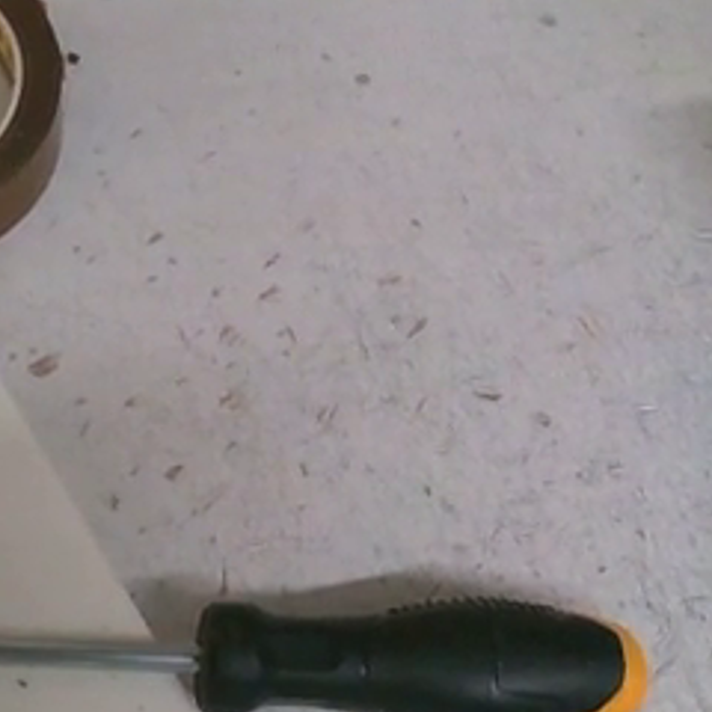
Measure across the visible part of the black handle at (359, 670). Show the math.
Actual size ≈ 9.4 cm
Opposite edges: (200, 670), (642, 670)
Size in pixels = 642 - 200 = 442 px
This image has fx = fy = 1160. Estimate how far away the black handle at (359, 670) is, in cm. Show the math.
Distance = focal length × actual size / size in pixels = 1160 × 9.4 / 442 = 24.7 cm
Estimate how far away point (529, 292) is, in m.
0.316
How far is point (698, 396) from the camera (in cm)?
31.4
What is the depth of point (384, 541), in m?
0.273
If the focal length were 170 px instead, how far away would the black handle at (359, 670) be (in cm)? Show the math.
Distance = focal length × actual size / size in pixels = 170 × 9.4 / 442 = 3.6 cm
